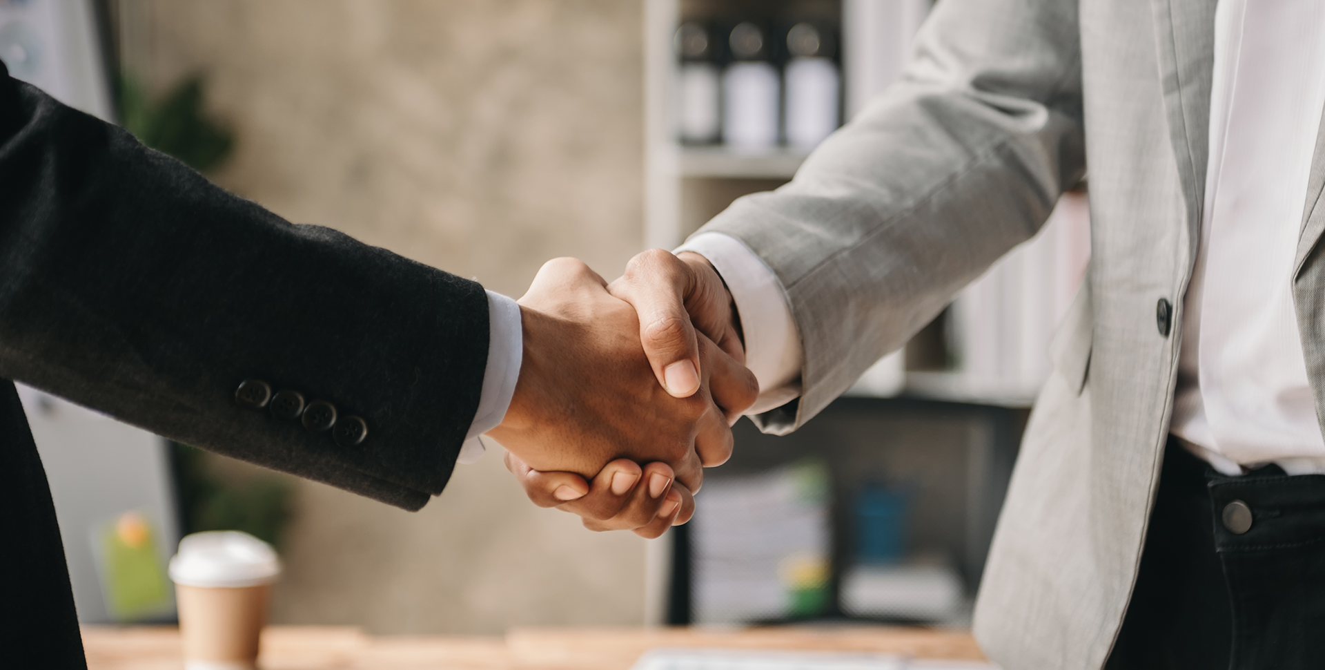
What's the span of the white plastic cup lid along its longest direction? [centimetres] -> 9.0
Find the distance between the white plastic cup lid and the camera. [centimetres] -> 105.2
